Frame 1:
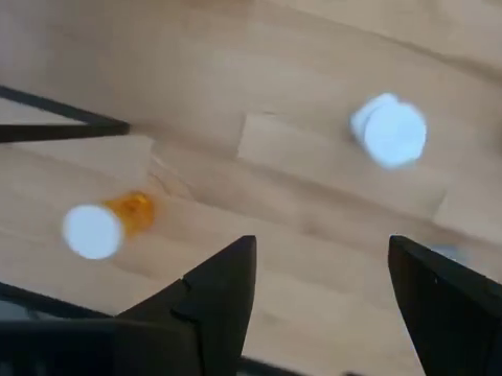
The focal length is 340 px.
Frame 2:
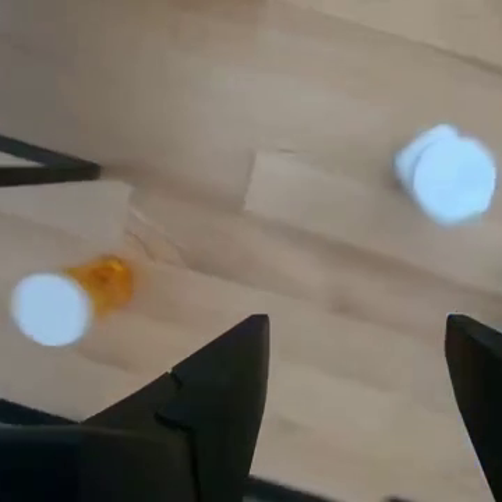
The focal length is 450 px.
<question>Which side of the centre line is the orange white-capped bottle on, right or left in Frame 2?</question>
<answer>left</answer>
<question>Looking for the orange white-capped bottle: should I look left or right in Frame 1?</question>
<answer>left</answer>
